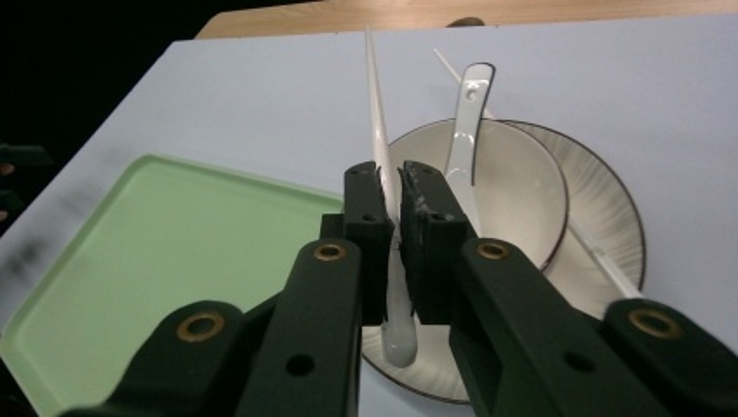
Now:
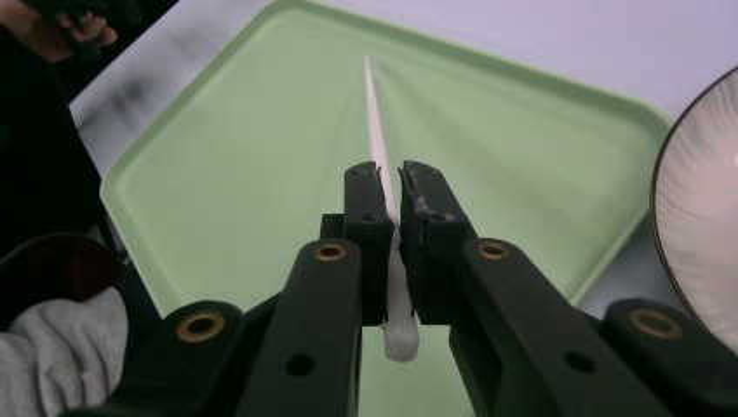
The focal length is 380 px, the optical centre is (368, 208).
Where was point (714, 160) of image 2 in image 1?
hidden
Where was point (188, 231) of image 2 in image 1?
[79, 360]
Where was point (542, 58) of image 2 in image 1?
[301, 174]
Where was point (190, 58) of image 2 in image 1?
[76, 214]
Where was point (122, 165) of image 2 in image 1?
[20, 319]
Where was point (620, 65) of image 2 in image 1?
[340, 172]
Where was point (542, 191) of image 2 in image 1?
hidden
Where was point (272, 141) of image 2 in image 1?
[140, 270]
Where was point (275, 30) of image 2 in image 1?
[140, 181]
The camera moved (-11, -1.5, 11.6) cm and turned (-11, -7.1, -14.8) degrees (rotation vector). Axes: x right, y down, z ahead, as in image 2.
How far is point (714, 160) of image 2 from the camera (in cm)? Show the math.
In image 1: hidden, so can't triangulate
Estimated depth ≈ 16.2 cm
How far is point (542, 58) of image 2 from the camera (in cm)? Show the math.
In image 1: (301, 174)
Lens distortion: small
With the camera's turn undone = (301, 174) rotated by (11, 7.1, 14.8) degrees = (367, 89)
Shift in x = 367 − 542 = -175 px
Pixels from centre = 367 − 368 = -1 px
Depth = (focal length × move right − pixels from centre × move ahead) / shift = (380 × (-11) − (-1) × 11.6) / (-175) = (-4180 − (-11.6)) / (-175) = -4168.4 / (-175) = 23.8 cm
